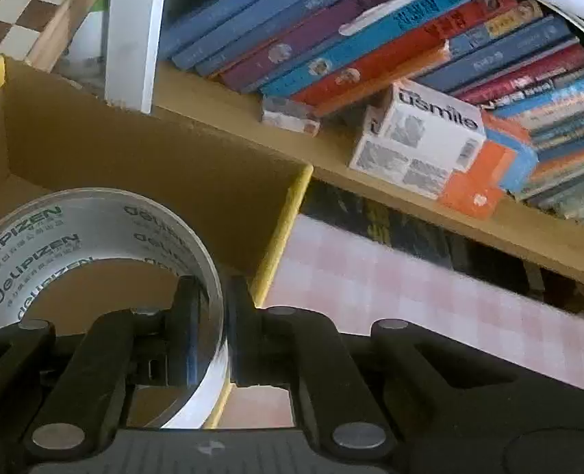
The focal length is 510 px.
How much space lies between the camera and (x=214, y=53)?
46.5 cm

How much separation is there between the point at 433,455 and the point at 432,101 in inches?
15.84

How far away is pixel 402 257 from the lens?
1.505 ft

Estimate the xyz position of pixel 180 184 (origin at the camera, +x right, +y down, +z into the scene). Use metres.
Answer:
(-0.077, -0.036, 0.347)

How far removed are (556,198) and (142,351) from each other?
50.9 cm

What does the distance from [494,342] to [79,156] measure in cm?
37.8

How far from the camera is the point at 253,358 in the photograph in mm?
95

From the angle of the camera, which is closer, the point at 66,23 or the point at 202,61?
the point at 66,23

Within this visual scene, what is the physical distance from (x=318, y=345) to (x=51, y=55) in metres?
0.40

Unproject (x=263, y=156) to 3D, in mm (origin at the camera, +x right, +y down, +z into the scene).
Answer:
(-17, -50, 315)

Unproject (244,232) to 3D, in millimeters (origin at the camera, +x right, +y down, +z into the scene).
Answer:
(-33, -3, 362)

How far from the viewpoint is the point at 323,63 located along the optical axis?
449 millimetres

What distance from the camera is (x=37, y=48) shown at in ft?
1.17

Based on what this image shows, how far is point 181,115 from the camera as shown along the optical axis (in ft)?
1.47

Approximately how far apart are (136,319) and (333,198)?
17.01 inches

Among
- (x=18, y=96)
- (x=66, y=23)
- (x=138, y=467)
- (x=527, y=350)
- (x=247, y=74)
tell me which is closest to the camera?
(x=138, y=467)

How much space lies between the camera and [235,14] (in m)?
0.44

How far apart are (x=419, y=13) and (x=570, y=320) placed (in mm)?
336

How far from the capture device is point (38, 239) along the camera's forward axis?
137mm

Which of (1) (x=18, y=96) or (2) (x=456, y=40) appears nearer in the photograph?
(1) (x=18, y=96)

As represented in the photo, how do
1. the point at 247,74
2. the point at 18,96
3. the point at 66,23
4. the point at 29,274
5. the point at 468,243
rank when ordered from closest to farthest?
1. the point at 29,274
2. the point at 18,96
3. the point at 66,23
4. the point at 247,74
5. the point at 468,243

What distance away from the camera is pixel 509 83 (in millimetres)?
419

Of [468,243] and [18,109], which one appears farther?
[468,243]
